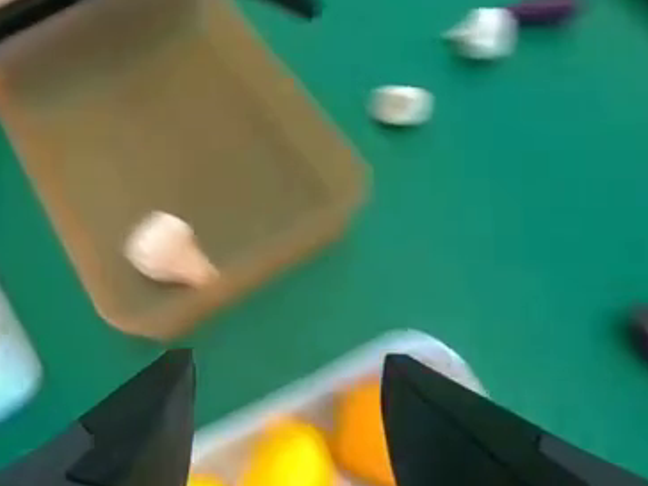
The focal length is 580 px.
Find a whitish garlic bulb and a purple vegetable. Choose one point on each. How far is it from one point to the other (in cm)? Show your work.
Whitish garlic bulb: pixel (168, 259), depth ~ 38.5 cm
Purple vegetable: pixel (547, 9), depth ~ 44.2 cm
Gap in the image plane ~ 34.4 cm
Depth gap = 44.2 - 38.5 = 5.7 cm
Straight-line distance = sqrt(gap in the image plane**2 + depth gap**2) = sqrt(34.4**2 + 5.7**2) = 34.9 cm
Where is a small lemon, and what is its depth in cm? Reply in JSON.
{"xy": [291, 474], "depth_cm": 31.1}
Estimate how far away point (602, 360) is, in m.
0.360
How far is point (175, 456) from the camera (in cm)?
8.5
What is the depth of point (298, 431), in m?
0.324
